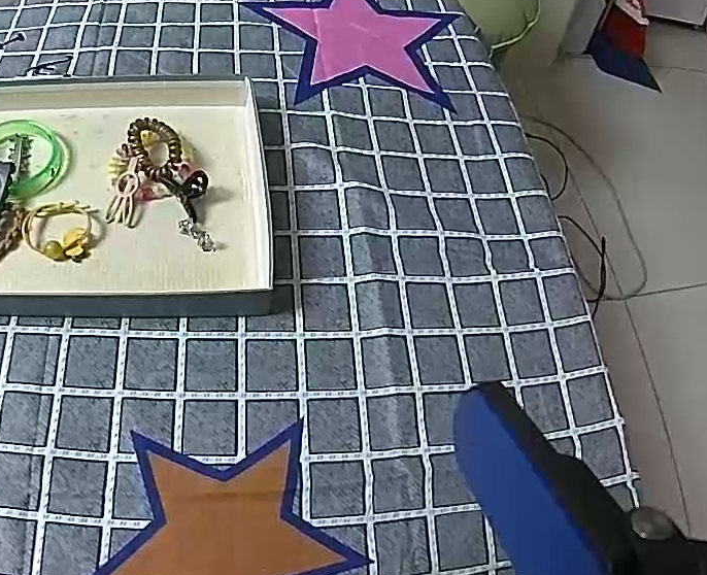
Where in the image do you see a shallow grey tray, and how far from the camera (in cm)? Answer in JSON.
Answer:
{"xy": [77, 299], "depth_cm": 37.5}

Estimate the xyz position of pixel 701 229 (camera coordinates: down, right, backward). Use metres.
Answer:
(-0.111, 0.880, -1.407)

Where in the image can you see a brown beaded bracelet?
[157, 145]

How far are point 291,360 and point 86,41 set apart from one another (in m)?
0.374

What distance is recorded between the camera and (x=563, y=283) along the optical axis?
49.3 cm

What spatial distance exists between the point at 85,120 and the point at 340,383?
0.304 m

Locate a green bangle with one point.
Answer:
(26, 151)

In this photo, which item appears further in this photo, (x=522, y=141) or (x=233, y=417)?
(x=522, y=141)

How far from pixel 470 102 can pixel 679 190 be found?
1.135 m

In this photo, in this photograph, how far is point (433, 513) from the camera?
1.257ft

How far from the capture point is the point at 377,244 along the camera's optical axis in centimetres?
47.7

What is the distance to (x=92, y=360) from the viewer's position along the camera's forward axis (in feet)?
1.263

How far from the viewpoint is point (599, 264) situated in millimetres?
1283

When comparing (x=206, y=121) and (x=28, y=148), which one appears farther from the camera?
(x=206, y=121)

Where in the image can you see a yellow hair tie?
[61, 229]

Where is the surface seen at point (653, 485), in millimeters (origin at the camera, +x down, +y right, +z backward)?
(374, 581, -1058)

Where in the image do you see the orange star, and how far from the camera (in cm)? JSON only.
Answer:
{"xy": [227, 538], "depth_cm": 34.9}

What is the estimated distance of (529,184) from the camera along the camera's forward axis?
1.790 ft

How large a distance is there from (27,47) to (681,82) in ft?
6.071

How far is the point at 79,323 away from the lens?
0.395 metres

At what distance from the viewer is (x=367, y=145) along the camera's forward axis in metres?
0.531

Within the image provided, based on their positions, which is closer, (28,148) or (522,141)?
(28,148)
